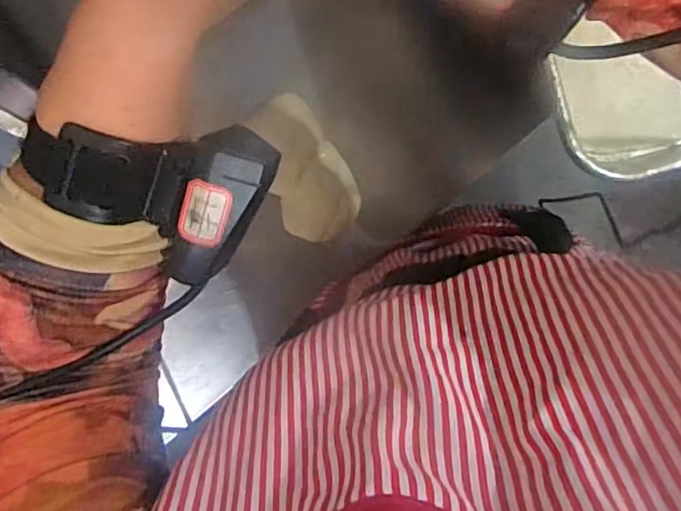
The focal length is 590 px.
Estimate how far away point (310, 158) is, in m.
0.492
